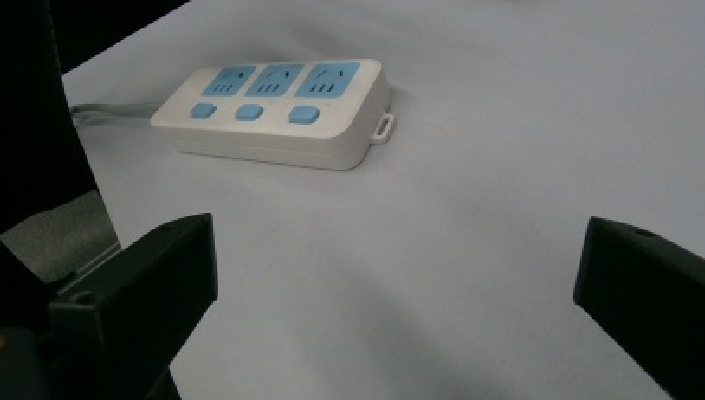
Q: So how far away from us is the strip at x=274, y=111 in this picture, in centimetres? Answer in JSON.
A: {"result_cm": 22.2}
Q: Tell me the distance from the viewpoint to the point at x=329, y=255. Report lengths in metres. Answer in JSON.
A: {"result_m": 0.185}
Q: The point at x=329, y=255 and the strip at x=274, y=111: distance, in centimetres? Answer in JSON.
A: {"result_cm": 9.4}
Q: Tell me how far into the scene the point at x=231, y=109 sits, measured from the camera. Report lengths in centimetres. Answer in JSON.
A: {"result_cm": 23.9}
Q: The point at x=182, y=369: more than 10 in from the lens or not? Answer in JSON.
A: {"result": false}
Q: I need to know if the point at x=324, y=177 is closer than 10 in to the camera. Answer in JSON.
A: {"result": true}
